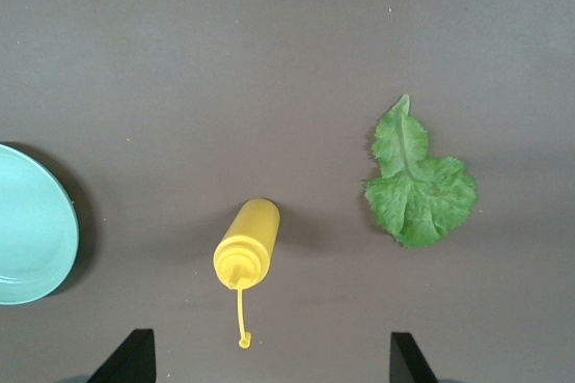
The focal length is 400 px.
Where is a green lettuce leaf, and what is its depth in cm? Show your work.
Location: (422, 195)
Endpoints: (375, 138), (450, 229)
Apparent size = sqrt((450 - 375)^2 + (229 - 138)^2) = 118 px
Real size ≈ 14.0 cm
Depth = focal length * real size / apparent size = 400 * 14.0 / 118 = 47.5 cm
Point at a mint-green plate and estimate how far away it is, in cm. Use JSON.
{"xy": [22, 216], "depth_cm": 47.4}
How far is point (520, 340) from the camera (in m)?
0.512
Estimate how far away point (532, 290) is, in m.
0.493
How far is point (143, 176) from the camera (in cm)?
46.6
